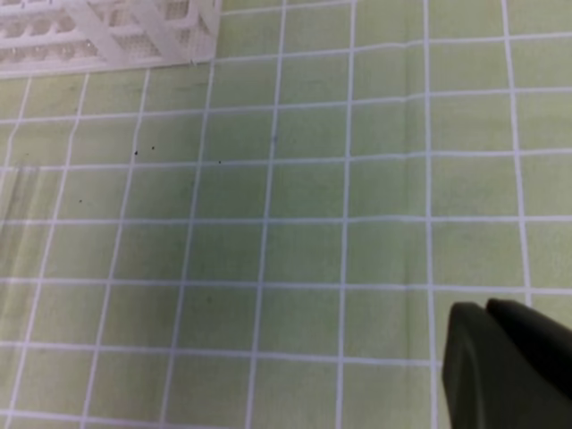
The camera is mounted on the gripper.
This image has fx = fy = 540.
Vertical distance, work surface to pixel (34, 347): 0.000 m
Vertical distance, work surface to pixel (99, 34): 0.039 m
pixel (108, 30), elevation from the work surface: 0.041 m
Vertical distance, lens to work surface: 0.294 m
